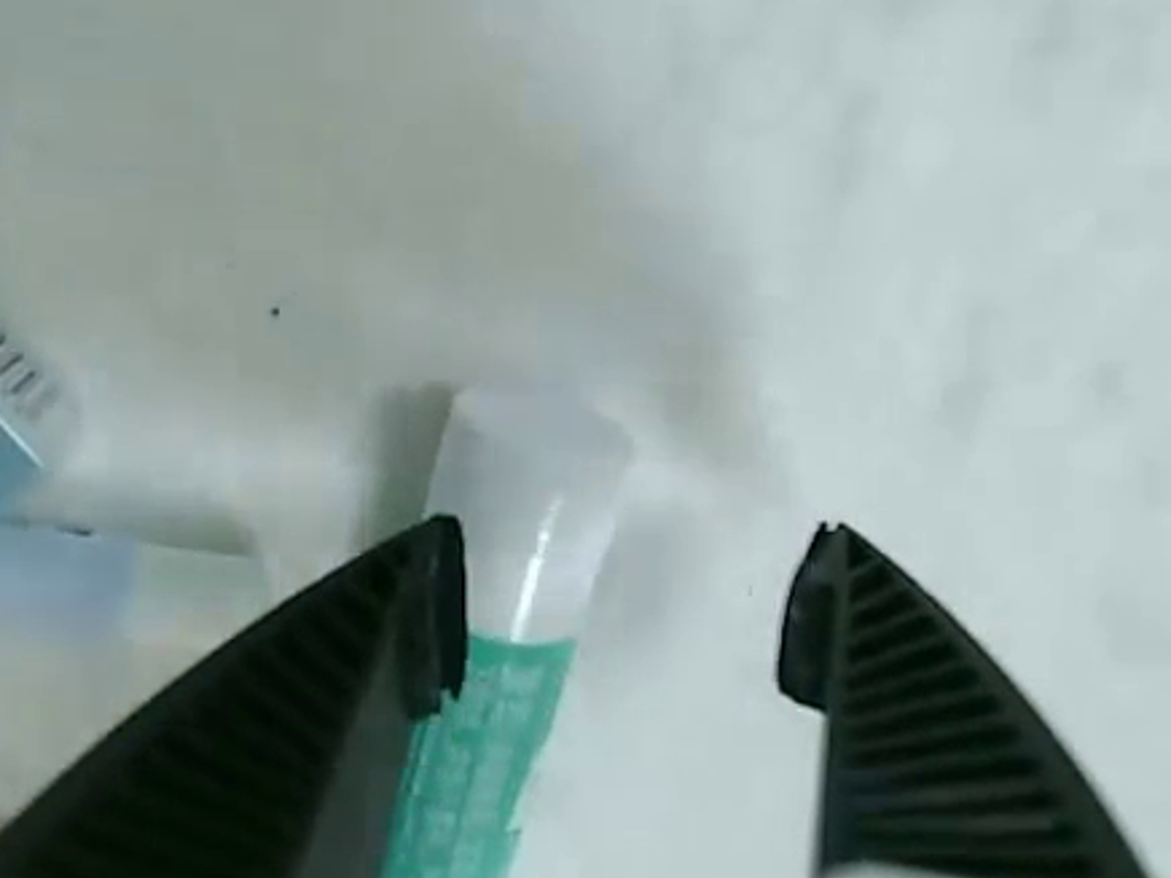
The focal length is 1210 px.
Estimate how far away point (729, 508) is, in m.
0.139
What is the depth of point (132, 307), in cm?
13.1
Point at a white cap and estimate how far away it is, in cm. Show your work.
Position in the image: (533, 463)
Edges: (489, 634), (551, 393)
Span in the image = √((551 - 489)² + (634 - 393)²) = 249 px
Real span ≈ 2.7 cm
Depth = focal length × real span / span in the image = 1210 × 2.7 / 249 = 13.1 cm
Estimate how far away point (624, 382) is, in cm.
13.4
